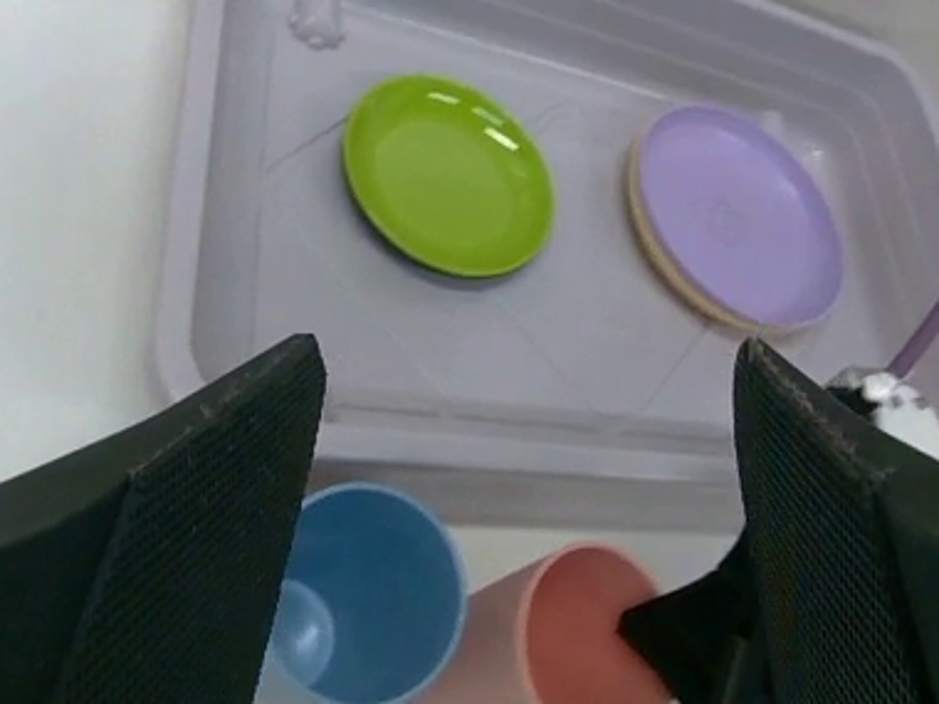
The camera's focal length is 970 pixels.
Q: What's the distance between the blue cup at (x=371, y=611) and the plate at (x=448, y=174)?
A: 293 mm or so.
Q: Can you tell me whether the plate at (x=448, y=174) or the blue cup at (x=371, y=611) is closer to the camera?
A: Should be the blue cup.
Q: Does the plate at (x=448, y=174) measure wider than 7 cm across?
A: yes
